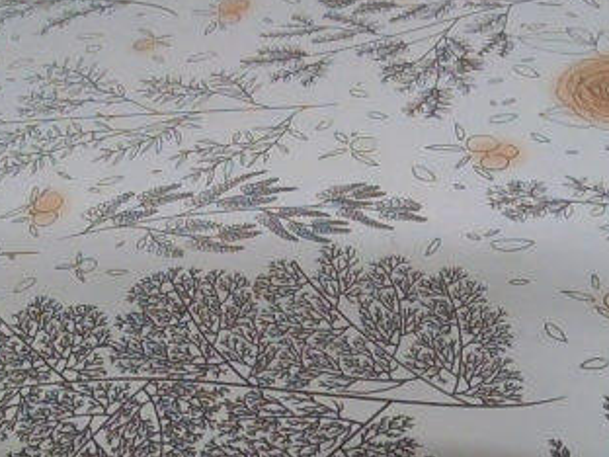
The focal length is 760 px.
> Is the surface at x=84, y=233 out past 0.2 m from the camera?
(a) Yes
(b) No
(a) Yes
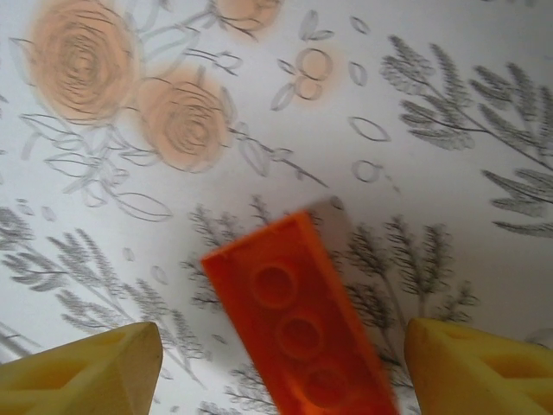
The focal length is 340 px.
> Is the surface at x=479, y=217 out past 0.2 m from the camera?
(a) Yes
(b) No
(b) No
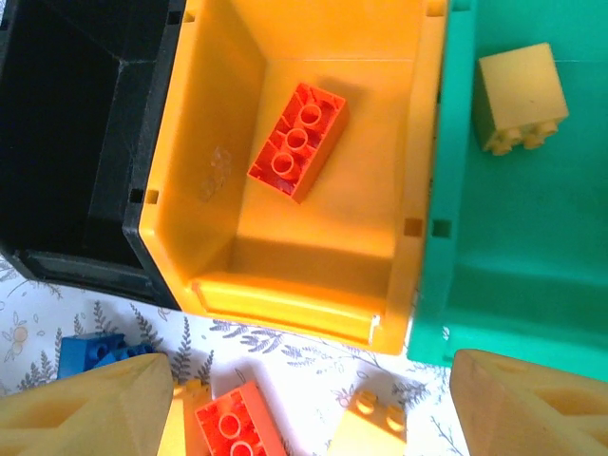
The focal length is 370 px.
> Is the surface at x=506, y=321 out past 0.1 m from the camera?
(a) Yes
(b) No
(a) Yes
